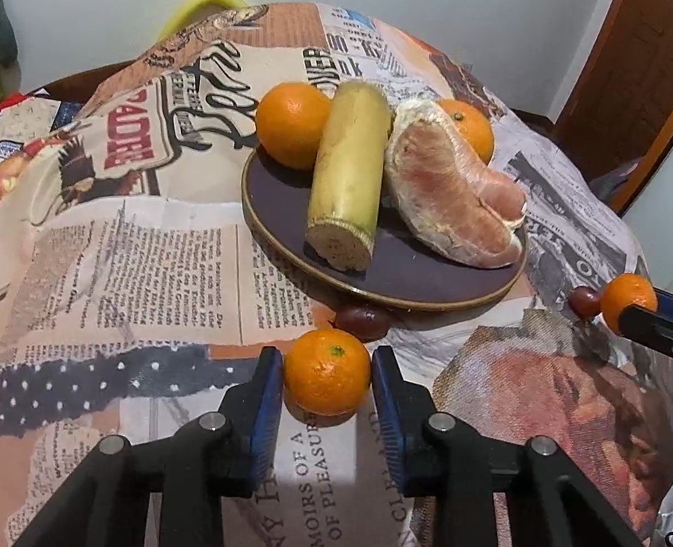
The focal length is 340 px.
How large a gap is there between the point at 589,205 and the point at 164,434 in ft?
1.441

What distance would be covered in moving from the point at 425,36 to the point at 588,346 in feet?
5.409

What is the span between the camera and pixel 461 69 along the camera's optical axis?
0.537 m

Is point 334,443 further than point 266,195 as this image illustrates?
No

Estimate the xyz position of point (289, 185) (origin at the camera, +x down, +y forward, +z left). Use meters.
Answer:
(-0.056, 0.214, 0.030)

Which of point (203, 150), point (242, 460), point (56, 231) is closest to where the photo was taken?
point (242, 460)

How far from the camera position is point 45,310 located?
0.126 m

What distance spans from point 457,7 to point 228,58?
4.859 ft

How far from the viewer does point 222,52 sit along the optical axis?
339 mm

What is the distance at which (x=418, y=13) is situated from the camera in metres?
1.195

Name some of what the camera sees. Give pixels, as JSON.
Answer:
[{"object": "brown door", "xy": [664, 33]}]

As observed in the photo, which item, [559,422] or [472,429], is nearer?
[472,429]

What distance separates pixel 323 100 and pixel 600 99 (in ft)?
7.264

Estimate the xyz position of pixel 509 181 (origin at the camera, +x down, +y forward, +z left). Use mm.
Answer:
(-62, 208, -118)

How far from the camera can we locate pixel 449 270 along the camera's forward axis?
0.631 feet

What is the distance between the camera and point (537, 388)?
152 millimetres

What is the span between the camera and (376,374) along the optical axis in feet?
0.359

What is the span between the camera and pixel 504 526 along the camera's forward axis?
99mm
